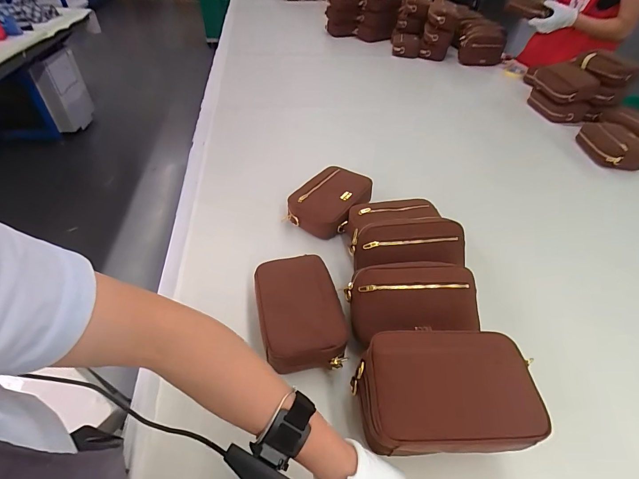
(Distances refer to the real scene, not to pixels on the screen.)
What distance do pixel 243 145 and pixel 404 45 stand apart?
0.873 m

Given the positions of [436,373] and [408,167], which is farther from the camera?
[408,167]

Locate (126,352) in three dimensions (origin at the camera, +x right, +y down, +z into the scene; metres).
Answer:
(-0.166, 0.097, 0.283)

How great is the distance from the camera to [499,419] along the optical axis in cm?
35.7

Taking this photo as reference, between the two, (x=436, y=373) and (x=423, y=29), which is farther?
(x=423, y=29)

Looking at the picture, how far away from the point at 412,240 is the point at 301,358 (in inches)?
10.55

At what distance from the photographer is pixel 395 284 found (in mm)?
503

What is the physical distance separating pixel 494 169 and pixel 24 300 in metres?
1.510

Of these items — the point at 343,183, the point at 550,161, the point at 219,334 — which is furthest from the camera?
the point at 550,161

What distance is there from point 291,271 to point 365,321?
0.148 metres

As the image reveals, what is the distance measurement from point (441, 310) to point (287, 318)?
23.4cm

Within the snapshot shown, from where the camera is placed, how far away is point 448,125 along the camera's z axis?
1403mm

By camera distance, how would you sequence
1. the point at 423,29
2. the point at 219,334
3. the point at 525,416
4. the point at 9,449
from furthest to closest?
the point at 423,29, the point at 525,416, the point at 219,334, the point at 9,449

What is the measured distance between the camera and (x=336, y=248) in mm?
692

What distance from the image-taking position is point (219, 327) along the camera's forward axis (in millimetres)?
331

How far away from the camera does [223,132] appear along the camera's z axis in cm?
141.3

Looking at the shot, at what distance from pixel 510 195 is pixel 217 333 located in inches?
54.14

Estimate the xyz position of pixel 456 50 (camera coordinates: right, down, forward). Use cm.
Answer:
(64.8, -89.4, 156.4)

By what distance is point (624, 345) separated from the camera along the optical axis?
56.2cm

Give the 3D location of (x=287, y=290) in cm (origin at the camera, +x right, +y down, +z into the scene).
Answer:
(-5.1, 8.0, 52.3)

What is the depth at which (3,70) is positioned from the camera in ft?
4.894

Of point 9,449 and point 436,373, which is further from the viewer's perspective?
point 436,373

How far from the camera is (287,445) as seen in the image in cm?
31.4
